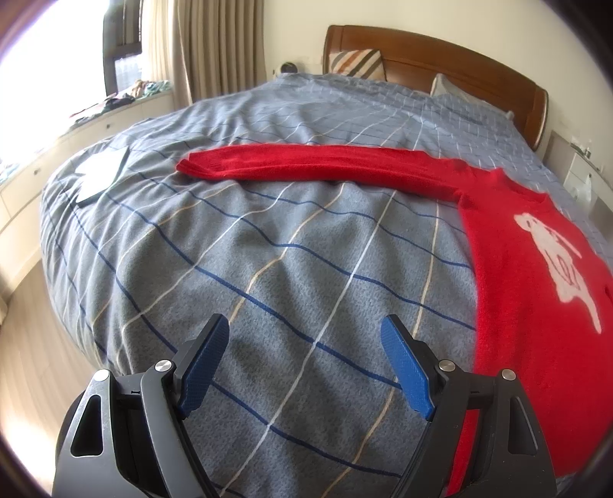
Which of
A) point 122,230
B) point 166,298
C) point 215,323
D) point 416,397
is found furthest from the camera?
point 122,230

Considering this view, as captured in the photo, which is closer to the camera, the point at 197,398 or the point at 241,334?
the point at 197,398

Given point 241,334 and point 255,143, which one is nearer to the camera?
point 241,334

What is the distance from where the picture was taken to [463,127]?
0.722 metres

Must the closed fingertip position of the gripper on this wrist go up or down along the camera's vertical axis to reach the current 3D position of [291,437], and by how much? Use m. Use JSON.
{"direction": "down", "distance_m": 0.050}

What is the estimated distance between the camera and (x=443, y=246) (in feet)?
0.536

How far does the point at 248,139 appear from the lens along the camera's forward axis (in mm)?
306

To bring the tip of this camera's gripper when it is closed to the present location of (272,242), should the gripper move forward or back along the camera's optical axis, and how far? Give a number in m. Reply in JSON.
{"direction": "forward", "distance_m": 0.030}

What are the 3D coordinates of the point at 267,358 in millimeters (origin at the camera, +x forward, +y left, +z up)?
(108, 18, -51)

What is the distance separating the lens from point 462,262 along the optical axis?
0.150 m

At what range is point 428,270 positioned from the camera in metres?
0.145

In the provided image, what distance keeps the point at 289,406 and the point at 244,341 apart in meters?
0.040

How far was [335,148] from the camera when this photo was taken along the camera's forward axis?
10.96 inches

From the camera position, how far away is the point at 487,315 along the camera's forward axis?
0.111m

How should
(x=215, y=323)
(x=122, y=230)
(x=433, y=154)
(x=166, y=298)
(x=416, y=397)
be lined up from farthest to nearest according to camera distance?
(x=433, y=154)
(x=122, y=230)
(x=166, y=298)
(x=215, y=323)
(x=416, y=397)

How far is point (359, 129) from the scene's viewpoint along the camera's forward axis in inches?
14.90

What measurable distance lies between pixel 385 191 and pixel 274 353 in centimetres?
17.3

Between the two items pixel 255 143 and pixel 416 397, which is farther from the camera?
pixel 255 143

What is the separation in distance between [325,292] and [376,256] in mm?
44

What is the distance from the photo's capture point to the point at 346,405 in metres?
0.095

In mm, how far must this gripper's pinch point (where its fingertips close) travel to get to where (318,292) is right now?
16

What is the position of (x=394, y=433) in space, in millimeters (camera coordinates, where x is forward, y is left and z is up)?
(85, -44, -87)

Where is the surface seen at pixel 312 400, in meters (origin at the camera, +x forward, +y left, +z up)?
(0.096, -0.004, -0.069)

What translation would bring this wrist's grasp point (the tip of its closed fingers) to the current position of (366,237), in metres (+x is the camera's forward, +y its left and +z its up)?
(0.029, -0.044, 0.046)

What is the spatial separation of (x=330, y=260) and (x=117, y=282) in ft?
0.466

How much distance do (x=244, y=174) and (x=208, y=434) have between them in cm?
21.9

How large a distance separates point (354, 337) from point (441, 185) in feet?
0.651
